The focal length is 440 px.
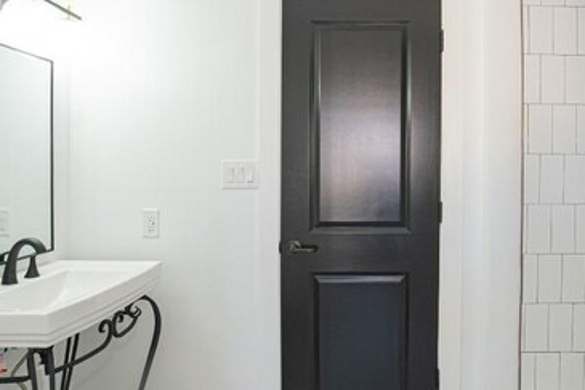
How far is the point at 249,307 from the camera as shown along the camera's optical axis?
2.00 metres

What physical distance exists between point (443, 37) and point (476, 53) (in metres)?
0.16

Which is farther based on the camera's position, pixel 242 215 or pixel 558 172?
pixel 242 215

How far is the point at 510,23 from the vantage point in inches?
65.2

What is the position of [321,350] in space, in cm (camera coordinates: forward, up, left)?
(198, -67, -14)

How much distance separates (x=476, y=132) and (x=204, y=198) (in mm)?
1199

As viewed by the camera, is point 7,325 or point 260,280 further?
point 260,280

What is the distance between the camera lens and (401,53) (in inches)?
72.1

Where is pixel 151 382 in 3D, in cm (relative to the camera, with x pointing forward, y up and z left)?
(209, -81, 60)

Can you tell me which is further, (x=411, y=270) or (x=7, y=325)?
(x=411, y=270)

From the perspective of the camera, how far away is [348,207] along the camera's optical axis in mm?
1917

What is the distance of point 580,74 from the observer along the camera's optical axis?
63.9 inches

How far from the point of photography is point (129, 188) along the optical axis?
206cm

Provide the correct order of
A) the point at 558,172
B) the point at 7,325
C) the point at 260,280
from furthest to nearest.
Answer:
the point at 260,280 → the point at 558,172 → the point at 7,325

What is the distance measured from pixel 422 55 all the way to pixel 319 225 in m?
0.85

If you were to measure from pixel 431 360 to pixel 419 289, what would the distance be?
31 centimetres

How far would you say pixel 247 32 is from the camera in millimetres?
1920

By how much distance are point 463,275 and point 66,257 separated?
5.68 ft

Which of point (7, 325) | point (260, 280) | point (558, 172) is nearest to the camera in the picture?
point (7, 325)

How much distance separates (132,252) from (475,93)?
1630 millimetres

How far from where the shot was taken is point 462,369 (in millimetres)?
1865

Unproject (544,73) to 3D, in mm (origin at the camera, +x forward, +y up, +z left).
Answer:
(1649, 491, -1015)

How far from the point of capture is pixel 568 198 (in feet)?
5.48
